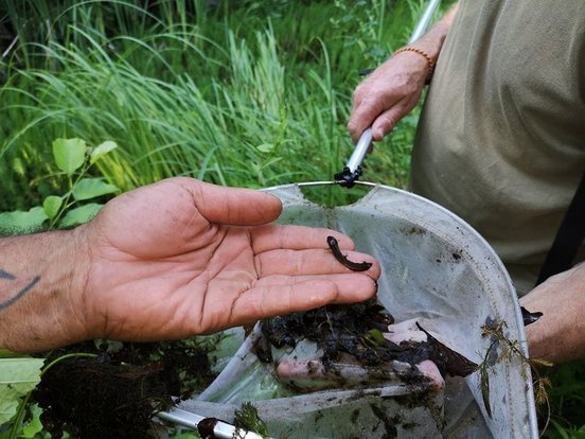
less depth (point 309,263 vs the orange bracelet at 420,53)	point 309,263
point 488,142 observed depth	1.26 metres
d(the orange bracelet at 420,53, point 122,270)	0.64 metres
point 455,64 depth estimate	1.31 metres
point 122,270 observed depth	1.10 metres
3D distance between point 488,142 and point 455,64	0.14 metres
